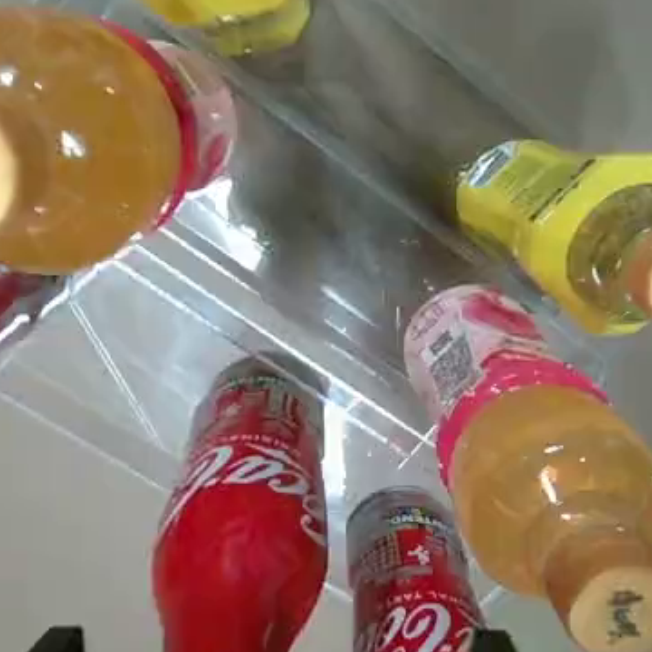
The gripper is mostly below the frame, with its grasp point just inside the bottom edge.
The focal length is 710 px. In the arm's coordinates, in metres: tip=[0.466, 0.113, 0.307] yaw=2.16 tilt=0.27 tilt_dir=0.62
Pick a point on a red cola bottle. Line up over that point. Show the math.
Red cola bottle: pixel (241, 558)
Going straight down, the gripper lands at: (290, 550)
Gap right in the picture ~ -0.012 m
Gap up in the picture ~ 0.002 m
Picture right, in the arm's axes = (cos(yaw), sin(yaw)) = (cos(2.16), sin(2.16)) = (-0.556, 0.831)
Picture up, in the arm's axes = (-sin(yaw), cos(yaw)) = (-0.831, -0.556)
Move = gap right * picture right + gap up * picture up = -0.012 * (-0.556, 0.831) + 0.002 * (-0.831, -0.556) = (0.005, -0.011) m
Target = tip + move = (0.466, 0.113) + (0.005, -0.011) = (0.471, 0.102) m
Distance to move = sqrt(0.005**2 + (-0.011)**2) = 0.012 m
Lined up already (within 0.02 m)? 0.012 < 0.02, so yes
